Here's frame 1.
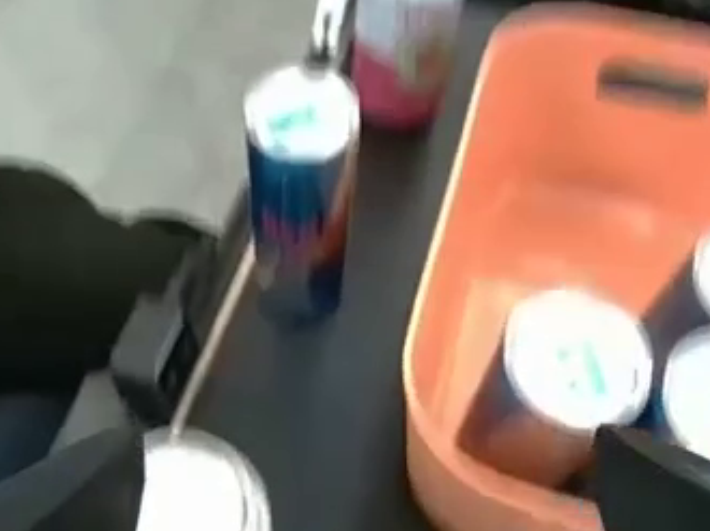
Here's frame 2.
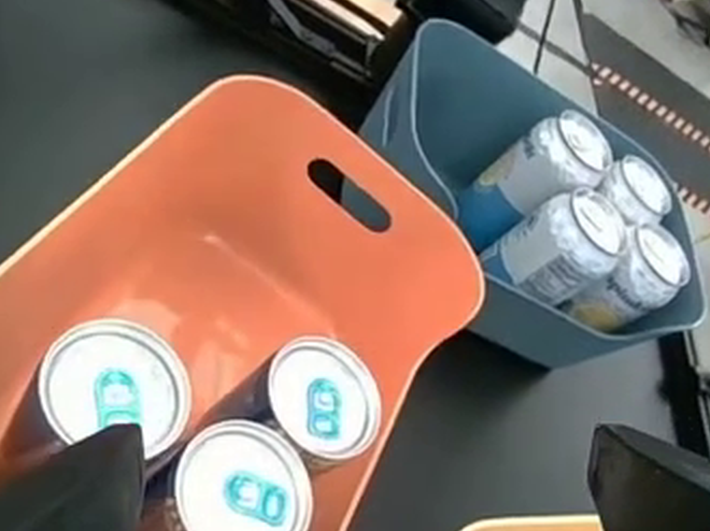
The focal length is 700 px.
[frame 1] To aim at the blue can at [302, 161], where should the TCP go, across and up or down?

left: 0.009 metres, up: 0.019 metres

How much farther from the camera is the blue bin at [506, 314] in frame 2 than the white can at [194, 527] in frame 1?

0.267 metres

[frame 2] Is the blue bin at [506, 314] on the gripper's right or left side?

right

